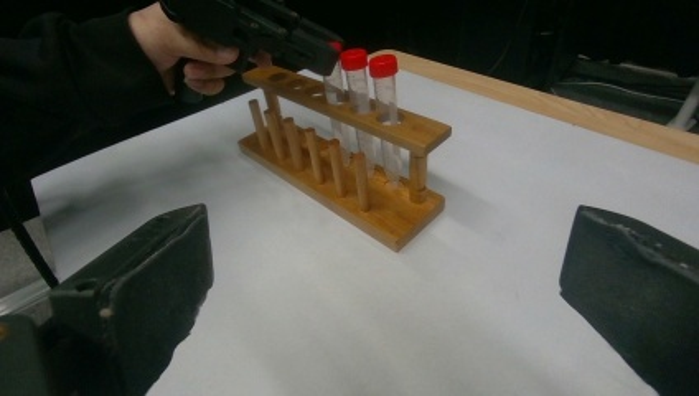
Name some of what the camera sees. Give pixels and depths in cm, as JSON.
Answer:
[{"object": "rack", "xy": [388, 212], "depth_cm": 30.8}]

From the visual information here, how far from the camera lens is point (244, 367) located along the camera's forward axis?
232 mm

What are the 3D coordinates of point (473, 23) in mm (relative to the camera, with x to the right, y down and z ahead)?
(498, -689, 1418)

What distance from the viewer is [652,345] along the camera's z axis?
6.6 centimetres

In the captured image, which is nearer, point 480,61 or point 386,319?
point 386,319

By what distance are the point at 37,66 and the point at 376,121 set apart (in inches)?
10.17

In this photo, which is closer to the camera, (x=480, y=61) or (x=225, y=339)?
(x=225, y=339)

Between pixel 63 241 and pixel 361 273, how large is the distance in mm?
288

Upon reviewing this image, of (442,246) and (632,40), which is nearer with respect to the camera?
(442,246)

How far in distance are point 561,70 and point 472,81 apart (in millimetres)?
1393

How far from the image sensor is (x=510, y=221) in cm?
30.7

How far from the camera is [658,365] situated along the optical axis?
65 millimetres

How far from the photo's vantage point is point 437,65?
2.035ft

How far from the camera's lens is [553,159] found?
1.193 feet

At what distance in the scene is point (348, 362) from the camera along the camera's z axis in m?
0.229

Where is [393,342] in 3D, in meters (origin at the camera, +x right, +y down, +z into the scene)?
(0.029, 0.096, 0.236)

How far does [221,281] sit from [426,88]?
1.246 feet

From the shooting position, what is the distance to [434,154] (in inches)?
15.40
